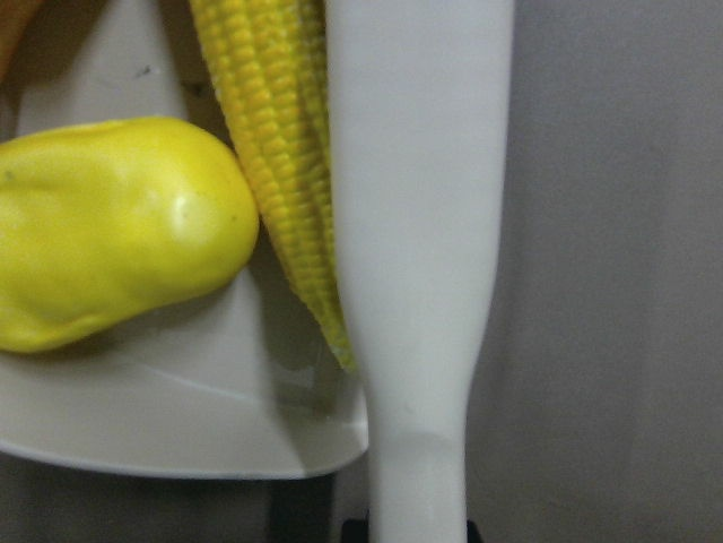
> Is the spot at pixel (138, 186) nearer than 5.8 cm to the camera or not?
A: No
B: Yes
A
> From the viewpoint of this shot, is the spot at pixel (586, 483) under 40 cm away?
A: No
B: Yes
B
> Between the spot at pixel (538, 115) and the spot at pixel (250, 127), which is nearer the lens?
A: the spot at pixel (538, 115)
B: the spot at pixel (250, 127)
B
